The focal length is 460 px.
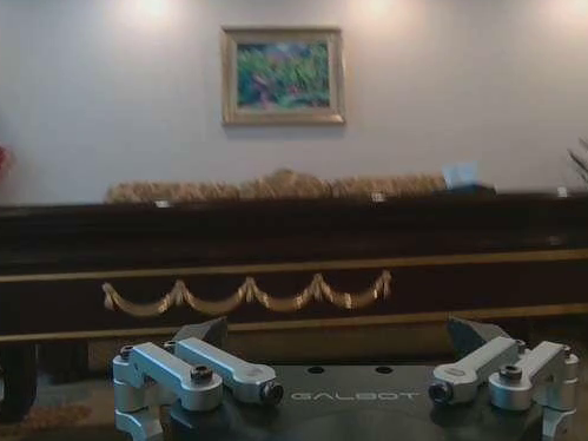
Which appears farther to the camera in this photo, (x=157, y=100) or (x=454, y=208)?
(x=157, y=100)

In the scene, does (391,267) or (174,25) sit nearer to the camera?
(391,267)

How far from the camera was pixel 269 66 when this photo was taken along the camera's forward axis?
313.6 cm

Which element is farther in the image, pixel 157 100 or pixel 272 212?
pixel 157 100

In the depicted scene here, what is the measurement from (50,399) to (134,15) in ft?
8.28

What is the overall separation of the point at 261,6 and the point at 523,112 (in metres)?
1.97

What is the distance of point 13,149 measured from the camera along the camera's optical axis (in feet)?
9.95

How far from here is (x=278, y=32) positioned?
10.381 ft

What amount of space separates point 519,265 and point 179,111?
2.71 meters

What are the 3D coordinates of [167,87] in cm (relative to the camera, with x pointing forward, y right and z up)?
(311.1, -83.4, 88.2)

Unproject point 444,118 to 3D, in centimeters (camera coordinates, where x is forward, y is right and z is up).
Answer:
(312.3, 103.5, 69.9)

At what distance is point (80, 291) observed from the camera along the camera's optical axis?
2.427 feet

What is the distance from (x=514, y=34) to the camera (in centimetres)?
322.6

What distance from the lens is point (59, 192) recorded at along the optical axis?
117.86 inches

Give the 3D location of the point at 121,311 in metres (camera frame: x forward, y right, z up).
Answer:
(0.744, -0.271, -0.145)

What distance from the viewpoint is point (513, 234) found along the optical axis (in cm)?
75.9

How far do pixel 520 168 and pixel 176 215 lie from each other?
2.95m

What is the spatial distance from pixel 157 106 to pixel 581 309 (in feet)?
9.38

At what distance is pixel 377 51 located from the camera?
3179 millimetres

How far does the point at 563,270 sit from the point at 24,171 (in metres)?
3.15

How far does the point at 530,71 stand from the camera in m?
3.19
